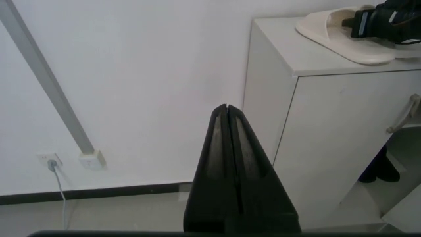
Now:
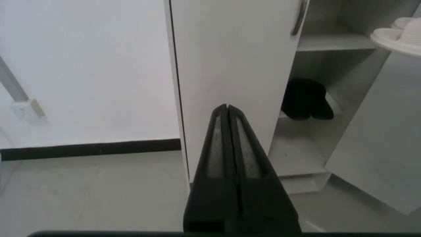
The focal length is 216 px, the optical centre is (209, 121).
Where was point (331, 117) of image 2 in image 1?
[398, 179]
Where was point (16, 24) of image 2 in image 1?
[97, 94]
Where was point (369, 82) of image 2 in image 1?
out of view
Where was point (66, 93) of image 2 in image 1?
[130, 146]
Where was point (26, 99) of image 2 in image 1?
[93, 151]
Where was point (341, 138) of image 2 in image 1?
[405, 197]
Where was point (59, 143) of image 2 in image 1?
[115, 184]
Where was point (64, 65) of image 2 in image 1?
[133, 124]
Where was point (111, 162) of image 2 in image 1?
[164, 201]
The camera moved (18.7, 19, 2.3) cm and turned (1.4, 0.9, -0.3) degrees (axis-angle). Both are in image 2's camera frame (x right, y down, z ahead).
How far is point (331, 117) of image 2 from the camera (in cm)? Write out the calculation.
In image 1: (398, 179)
Lens distortion: small
With the camera's turn undone = (398, 179) rotated by (-1.4, -0.9, 0.3) degrees = (393, 185)
Parallax in y = 185 - 117 = 68 px
Pixels from centre = 185 - 121 = 64 px
Depth = (focal length * move down - pixels from centre * move ahead) / parallax = (216 * 19 - 64 * 2.3) / 68 = (4104 - 147.2) / 68 = 3956.8 / 68 = 58.2 cm
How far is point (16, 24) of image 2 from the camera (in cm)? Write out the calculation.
In image 1: (97, 94)
Lens distortion: small
With the camera's turn undone = (97, 94) rotated by (-1.4, -0.9, 0.3) degrees = (93, 99)
Parallax in x = 93 - 16 = 77 px
Pixels from centre = 93 - 209 = -116 px
Depth = (focal length * move right - pixels from centre * move ahead) / parallax = (216 * 18.7 - (-116) * 2.3) / 77 = (4039.2 - (-266.8)) / 77 = 4306 / 77 = 55.9 cm
